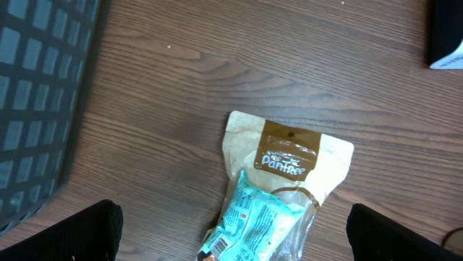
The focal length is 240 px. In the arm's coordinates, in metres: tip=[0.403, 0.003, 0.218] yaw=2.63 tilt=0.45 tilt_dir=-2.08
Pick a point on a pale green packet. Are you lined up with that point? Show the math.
Pale green packet: at (253, 228)
Where the gripper would land: (231, 157)
Offset right in the image ≈ 0.026 m
Offset up in the image ≈ -0.079 m
Image right, in the arm's axes = (cos(yaw), sin(yaw)) = (cos(2.63), sin(2.63)) = (-0.872, 0.490)
Image up, in the arm's axes = (-sin(yaw), cos(yaw)) = (-0.490, -0.872)
Move = offset right * image right + offset up * image up = 0.026 * (-0.872, 0.490) + (-0.079) * (-0.490, -0.872) = (0.016, 0.082) m
Goal = tip + move = (0.403, 0.003) + (0.016, 0.082) = (0.419, 0.085) m
Length of the move = sqrt(0.016^2 + 0.082^2) = 0.084 m
Lined up (within 0.02 m)? 0.084 >= 0.02, so no
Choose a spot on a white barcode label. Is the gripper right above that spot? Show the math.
White barcode label: at (219, 245)
Where the gripper would land: (231, 157)
Offset right in the image ≈ -0.014 m
Offset up in the image ≈ -0.106 m
Image right, in the arm's axes = (cos(yaw), sin(yaw)) = (cos(2.63), sin(2.63)) = (-0.872, 0.490)
Image up, in the arm's axes = (-sin(yaw), cos(yaw)) = (-0.490, -0.872)
Move = offset right * image right + offset up * image up = -0.014 * (-0.872, 0.490) + (-0.106) * (-0.490, -0.872) = (0.064, 0.086) m
Goal = tip + move = (0.403, 0.003) + (0.064, 0.086) = (0.467, 0.089) m
Length of the move = sqrt(0.064^2 + 0.086^2) = 0.107 m
Lined up (within 0.02 m)? 0.107 >= 0.02, so no
